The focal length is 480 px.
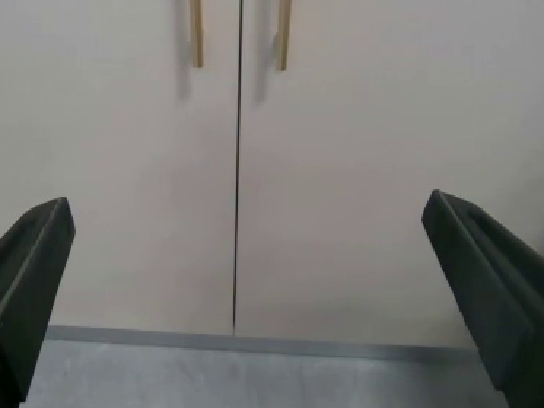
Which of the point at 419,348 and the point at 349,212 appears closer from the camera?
the point at 349,212

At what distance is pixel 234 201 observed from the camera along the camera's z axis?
591 mm

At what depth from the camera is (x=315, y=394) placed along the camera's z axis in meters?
0.813

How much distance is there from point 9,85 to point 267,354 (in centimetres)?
62.2

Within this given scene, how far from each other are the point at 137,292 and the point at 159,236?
0.400ft

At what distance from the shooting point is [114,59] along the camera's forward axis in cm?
47.4

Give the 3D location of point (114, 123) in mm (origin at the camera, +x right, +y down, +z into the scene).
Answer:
(-175, -90, 517)

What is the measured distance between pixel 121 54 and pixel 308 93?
0.194m

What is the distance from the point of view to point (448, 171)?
0.571 m

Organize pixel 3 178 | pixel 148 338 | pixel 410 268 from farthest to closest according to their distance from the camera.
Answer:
pixel 148 338
pixel 410 268
pixel 3 178

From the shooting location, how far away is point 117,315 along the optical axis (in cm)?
72.2

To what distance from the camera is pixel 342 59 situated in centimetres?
48.5

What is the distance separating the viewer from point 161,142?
53.6 centimetres

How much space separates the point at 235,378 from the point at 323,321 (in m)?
0.208

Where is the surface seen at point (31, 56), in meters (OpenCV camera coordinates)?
(-0.245, -0.151, 0.467)

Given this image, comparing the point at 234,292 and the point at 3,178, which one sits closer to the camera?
the point at 3,178

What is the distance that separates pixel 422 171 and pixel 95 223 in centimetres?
40.8

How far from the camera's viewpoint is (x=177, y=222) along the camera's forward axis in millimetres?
609

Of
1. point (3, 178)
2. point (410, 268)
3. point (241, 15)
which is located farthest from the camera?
point (410, 268)

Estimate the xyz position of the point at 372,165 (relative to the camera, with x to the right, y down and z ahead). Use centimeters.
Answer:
(11.2, -4.3, 56.3)

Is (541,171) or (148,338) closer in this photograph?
(541,171)

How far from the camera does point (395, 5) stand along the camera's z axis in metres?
0.456

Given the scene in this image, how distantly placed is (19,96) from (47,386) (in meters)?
0.536
